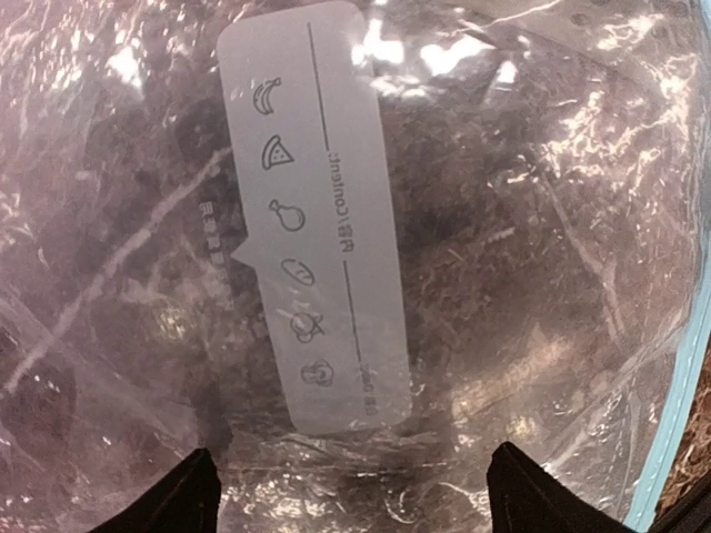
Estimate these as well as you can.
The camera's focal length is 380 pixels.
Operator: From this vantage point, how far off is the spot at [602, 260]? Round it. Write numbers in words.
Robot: twelve centimetres
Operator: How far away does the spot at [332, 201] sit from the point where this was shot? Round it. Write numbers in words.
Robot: thirteen centimetres
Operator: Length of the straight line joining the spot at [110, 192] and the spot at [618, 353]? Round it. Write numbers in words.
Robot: twenty-one centimetres
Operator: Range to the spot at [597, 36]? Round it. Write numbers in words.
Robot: thirteen centimetres
